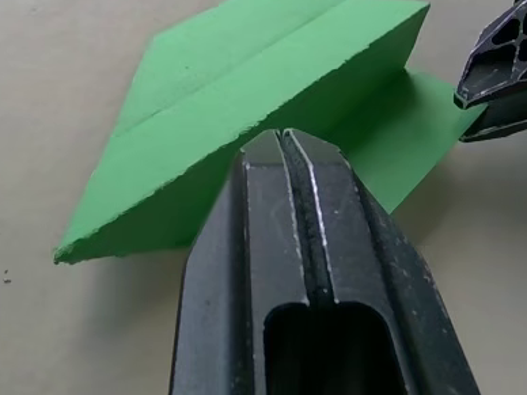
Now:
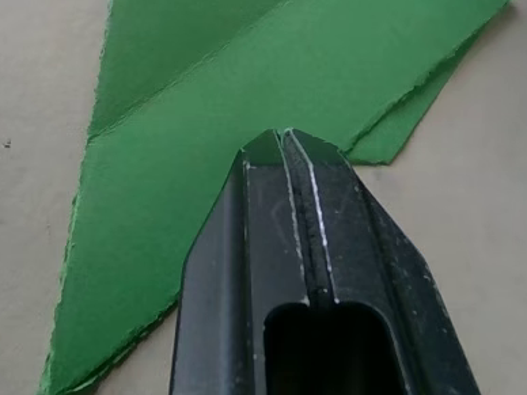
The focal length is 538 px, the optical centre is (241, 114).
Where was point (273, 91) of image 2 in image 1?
hidden
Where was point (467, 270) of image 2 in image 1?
hidden
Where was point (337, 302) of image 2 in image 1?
on the gripper
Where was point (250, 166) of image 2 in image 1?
on the gripper
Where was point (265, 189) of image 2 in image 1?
on the gripper
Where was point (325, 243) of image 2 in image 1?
on the gripper
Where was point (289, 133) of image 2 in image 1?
on the gripper
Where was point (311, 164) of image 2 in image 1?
on the gripper
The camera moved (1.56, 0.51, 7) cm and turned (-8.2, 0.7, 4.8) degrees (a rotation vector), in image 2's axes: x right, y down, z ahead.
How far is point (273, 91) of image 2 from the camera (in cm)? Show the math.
Same point in image 1: hidden, so can't triangulate
Estimated depth ~ 11.0 cm
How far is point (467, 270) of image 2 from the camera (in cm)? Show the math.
Same point in image 1: hidden, so can't triangulate
Estimated depth ~ 10.3 cm
